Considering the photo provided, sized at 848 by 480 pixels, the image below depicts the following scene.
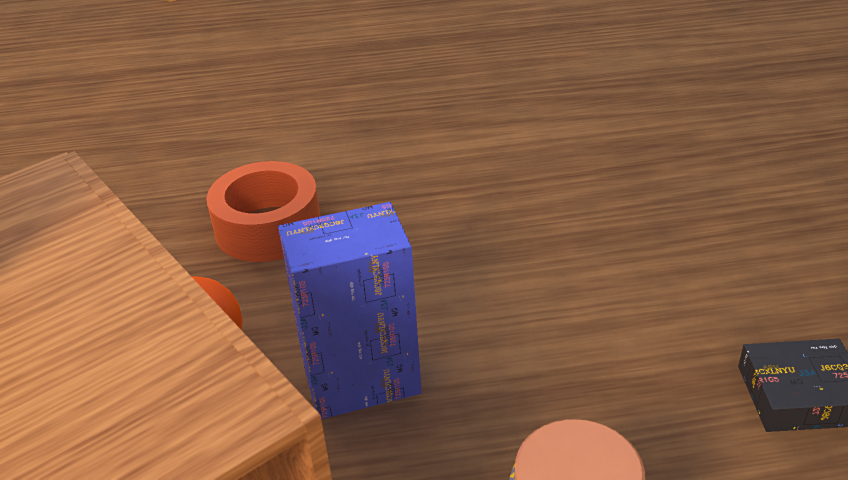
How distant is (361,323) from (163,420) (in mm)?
308

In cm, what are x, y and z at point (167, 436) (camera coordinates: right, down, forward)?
(-11.1, 8.5, 38.8)

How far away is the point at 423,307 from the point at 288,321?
0.127 metres

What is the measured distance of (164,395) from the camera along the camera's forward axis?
0.407m

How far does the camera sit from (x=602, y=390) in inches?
29.89

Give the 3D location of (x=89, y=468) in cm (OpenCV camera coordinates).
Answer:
(-14.0, 9.6, 37.6)

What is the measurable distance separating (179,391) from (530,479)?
212 mm

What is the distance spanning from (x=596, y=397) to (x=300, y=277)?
0.276 metres

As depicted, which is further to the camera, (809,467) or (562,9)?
(562,9)

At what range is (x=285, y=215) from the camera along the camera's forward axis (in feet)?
2.929

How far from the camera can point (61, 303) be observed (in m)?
0.459

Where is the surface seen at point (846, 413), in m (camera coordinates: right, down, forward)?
(0.331, 0.136, 0.706)

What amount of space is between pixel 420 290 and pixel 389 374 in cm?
14.6

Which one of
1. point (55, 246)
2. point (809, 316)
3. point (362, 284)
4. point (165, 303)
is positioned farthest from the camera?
point (809, 316)

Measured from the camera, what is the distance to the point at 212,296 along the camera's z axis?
76.6 centimetres

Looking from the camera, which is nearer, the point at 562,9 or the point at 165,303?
the point at 165,303

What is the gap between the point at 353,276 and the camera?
665mm

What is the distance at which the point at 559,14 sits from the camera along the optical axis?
52.53 inches

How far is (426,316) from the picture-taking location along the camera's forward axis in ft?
2.755

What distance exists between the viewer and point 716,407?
29.11 inches

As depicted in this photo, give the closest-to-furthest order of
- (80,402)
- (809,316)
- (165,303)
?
(80,402), (165,303), (809,316)

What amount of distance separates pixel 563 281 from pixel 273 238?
0.289 meters
